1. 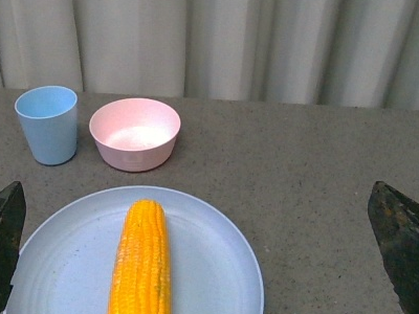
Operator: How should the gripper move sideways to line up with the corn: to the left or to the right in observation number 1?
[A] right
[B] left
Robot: B
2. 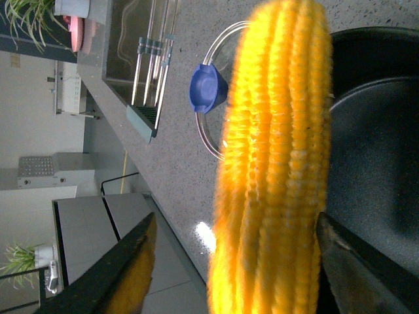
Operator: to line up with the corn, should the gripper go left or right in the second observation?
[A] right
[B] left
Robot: A
